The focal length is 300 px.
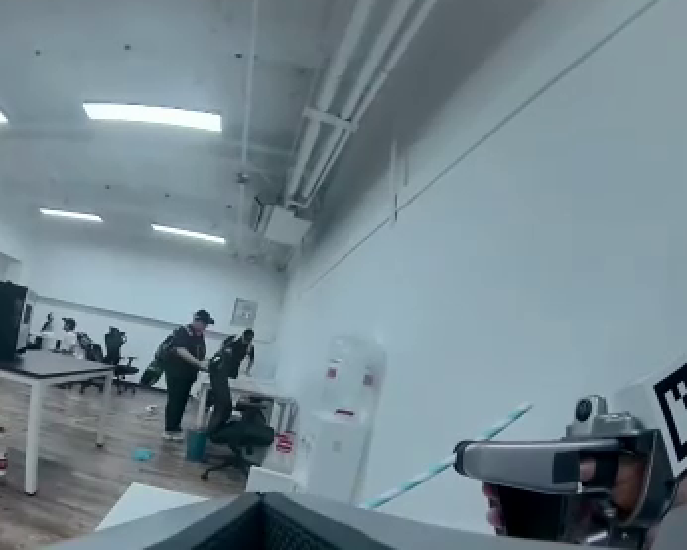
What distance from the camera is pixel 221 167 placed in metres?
3.705

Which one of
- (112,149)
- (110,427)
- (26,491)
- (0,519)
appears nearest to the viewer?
(0,519)

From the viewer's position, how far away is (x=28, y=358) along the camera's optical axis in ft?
4.110

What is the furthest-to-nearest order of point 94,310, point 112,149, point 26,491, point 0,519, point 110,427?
point 94,310 > point 112,149 > point 110,427 > point 26,491 > point 0,519

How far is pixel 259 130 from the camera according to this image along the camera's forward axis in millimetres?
3173

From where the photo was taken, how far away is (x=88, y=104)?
1.772m

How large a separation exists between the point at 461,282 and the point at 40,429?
11.052ft

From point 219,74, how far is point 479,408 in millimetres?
3166

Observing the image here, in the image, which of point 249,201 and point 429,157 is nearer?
point 429,157

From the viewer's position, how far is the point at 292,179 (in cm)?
293.1

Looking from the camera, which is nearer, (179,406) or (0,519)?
(0,519)

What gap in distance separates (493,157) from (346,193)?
6.519 ft

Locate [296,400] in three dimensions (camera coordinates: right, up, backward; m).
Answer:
(-0.454, -1.313, -2.958)

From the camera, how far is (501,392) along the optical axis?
36.76 inches

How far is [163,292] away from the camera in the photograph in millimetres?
4654

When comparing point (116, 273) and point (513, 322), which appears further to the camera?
point (116, 273)

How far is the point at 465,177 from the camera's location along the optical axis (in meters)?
1.440

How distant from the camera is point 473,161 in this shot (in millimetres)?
1406

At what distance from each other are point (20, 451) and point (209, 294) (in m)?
3.908

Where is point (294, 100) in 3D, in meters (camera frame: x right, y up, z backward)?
(-0.388, 1.711, -2.840)

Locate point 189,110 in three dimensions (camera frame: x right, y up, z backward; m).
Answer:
(-1.083, 1.334, -2.065)

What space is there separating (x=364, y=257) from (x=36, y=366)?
237.6 cm

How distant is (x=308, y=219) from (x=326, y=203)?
0.295 meters
